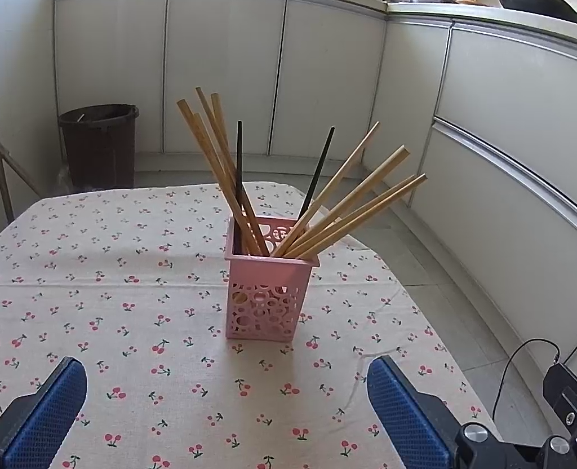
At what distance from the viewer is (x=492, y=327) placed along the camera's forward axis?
0.788m

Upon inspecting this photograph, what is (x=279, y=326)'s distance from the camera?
32.3 centimetres

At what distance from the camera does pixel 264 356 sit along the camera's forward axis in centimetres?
31.4

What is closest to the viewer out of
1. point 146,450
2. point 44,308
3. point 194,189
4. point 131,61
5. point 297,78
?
point 146,450

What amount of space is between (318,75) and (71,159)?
902mm

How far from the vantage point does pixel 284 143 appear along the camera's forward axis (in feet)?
4.348

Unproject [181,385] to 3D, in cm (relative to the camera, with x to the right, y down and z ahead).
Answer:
(-8.9, 13.0, 26.9)

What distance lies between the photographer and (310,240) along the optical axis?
0.287 meters

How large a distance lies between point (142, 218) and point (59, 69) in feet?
2.986

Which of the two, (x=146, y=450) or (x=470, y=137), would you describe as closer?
(x=146, y=450)

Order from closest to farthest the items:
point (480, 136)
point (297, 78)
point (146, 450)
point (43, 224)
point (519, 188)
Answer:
point (146, 450), point (43, 224), point (519, 188), point (480, 136), point (297, 78)

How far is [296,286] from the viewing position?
0.295m

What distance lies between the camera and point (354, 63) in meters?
1.207

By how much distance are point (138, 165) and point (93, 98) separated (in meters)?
0.315

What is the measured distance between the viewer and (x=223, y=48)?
3.487 feet

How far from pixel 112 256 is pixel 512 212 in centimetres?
83.3

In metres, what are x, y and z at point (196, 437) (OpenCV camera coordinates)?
(-0.067, 0.157, 0.230)

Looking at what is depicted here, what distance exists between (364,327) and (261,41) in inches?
41.94

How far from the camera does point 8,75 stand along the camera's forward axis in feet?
2.011

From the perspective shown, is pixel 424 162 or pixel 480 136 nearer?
pixel 480 136

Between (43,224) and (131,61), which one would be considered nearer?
(43,224)

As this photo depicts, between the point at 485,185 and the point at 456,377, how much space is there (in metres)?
0.643

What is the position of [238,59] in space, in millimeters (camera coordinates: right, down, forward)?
(-152, -613, 1098)
